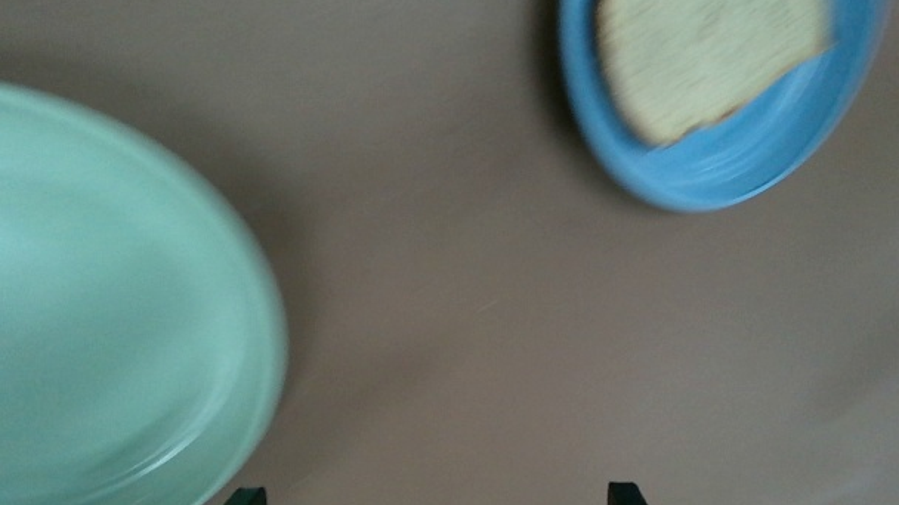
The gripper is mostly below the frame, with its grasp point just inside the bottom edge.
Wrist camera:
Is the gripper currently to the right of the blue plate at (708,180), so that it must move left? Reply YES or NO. NO.
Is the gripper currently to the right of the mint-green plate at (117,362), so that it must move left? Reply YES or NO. YES.
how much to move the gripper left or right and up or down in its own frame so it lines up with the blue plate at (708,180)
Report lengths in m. Right: 0.139 m; up: 0.104 m.
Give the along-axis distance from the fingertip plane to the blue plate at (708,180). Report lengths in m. Approximately 0.166 m.
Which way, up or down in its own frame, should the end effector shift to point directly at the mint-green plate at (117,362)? Up.
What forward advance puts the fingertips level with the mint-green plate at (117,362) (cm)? Approximately 7.6 cm.
